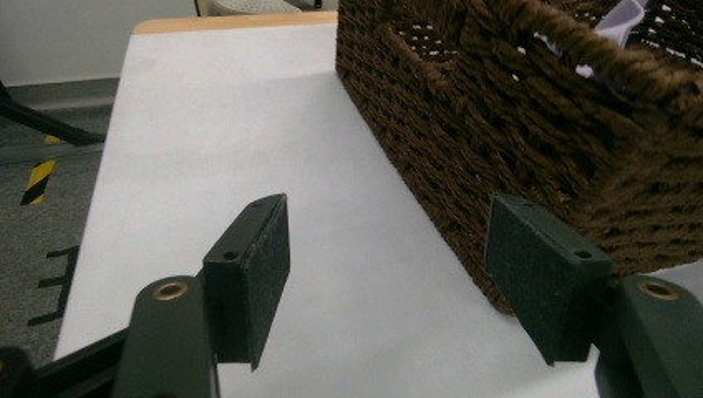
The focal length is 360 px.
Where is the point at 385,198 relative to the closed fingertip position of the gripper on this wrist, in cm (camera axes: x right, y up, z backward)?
(1.1, 0.8, -11.0)

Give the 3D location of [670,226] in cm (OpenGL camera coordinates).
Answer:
(13.6, -1.2, -15.2)

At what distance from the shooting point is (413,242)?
0.660ft

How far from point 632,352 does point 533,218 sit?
0.04 metres

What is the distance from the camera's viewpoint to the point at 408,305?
17.4 cm

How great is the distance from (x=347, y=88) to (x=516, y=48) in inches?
7.34

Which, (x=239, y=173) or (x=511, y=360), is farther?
(x=239, y=173)

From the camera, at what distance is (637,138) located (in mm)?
105

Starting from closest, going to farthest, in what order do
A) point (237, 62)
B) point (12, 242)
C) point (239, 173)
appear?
point (239, 173), point (237, 62), point (12, 242)

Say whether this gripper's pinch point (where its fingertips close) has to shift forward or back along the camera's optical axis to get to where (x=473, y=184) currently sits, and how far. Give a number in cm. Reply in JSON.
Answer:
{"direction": "forward", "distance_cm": 5.7}

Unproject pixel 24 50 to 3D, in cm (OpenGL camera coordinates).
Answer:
(-112.6, 51.1, -123.0)

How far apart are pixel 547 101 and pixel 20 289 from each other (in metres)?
1.10

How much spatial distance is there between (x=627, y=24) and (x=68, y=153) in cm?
140.8

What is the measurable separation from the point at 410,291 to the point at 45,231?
1117mm

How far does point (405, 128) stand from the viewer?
21.8 cm

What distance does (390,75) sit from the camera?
0.737ft

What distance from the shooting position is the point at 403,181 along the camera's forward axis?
23.5 centimetres

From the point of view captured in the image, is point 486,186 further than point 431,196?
No

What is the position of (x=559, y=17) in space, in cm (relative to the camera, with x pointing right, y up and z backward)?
(6.6, 5.8, -11.3)

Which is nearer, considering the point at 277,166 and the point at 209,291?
the point at 209,291

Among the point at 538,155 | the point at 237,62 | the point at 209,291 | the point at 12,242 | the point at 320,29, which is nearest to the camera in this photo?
the point at 209,291

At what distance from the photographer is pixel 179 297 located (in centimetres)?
6.4

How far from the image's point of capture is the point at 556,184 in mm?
132

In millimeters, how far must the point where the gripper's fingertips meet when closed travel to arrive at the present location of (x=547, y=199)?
70

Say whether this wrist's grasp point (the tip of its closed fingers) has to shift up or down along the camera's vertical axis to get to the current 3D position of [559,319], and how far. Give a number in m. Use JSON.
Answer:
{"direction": "down", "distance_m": 0.017}

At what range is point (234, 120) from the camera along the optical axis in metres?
0.27

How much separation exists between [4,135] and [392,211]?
155.3 centimetres
